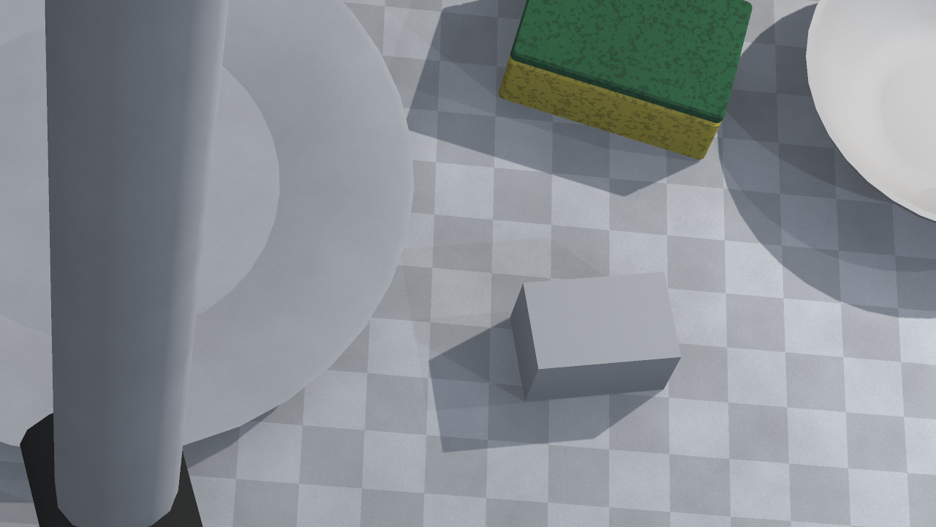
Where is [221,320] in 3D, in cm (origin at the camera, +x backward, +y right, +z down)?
(-99.5, -9.8, 2.3)

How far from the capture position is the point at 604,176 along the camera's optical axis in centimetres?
105.6

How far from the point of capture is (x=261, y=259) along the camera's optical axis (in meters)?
1.012

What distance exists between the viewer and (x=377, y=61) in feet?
3.426

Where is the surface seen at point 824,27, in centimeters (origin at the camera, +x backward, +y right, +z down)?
(-106.9, 15.2, -10.1)

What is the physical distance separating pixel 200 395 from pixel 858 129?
0.312 meters

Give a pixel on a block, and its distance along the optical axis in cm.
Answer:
(594, 336), 98.6 cm

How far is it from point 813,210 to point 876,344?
0.214 feet

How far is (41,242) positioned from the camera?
100.1 cm

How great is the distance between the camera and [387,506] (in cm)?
97.8

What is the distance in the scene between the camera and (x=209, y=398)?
971 mm

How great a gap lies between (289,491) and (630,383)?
5.67 inches

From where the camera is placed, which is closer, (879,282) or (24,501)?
(24,501)

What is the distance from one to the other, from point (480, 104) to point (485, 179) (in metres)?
0.036

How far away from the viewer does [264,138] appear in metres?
1.036

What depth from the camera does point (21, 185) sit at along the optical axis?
1011 millimetres

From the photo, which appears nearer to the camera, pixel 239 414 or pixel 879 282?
pixel 239 414

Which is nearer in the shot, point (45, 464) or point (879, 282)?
point (45, 464)
